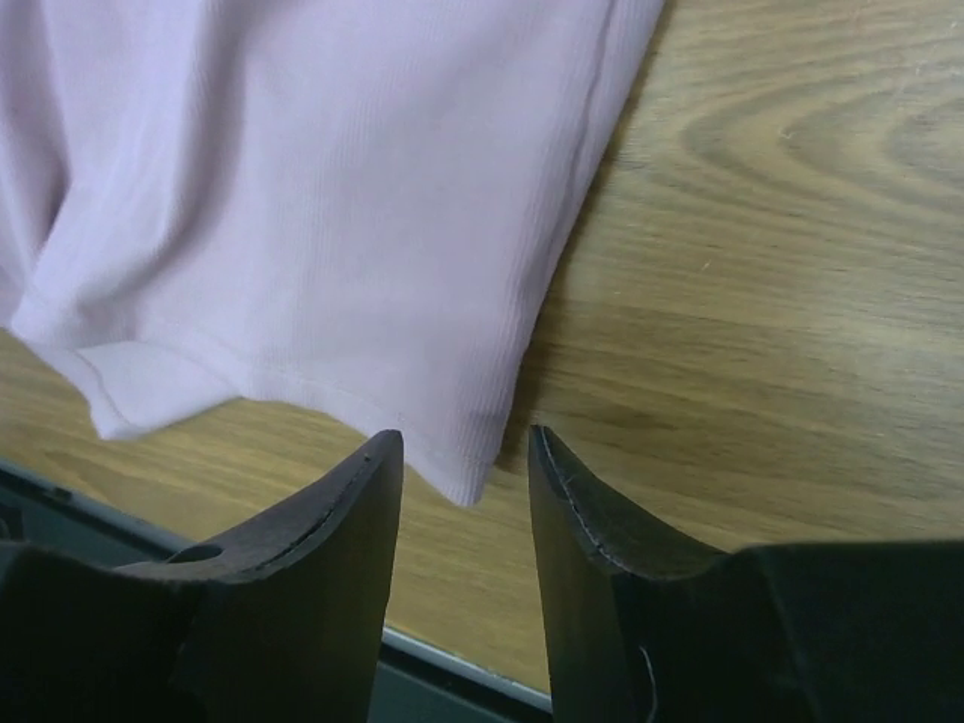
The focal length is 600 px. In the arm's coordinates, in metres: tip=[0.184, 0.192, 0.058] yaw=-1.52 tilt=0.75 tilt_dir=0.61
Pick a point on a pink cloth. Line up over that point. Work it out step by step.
Pink cloth: at (298, 202)
Spot straight below the gripper: (504, 413)
Gap right in the picture ≈ -0.068 m
Gap up in the picture ≈ 0.060 m
Picture right, in the arm's axes = (cos(yaw), sin(yaw)) = (cos(-1.52), sin(-1.52)) = (0.051, -0.999)
Picture up, in the arm's axes = (-sin(yaw), cos(yaw)) = (0.999, 0.051)
Move = gap right × picture right + gap up × picture up = -0.068 × (0.051, -0.999) + 0.060 × (0.999, 0.051) = (0.056, 0.071) m
New position = tip + move = (0.184, 0.192) + (0.056, 0.071) = (0.240, 0.263) m
Length of the move = √(0.056² + 0.071²) = 0.090 m
Lined up before moving (within 0.02 m)? 0.090 ≥ 0.02, so no
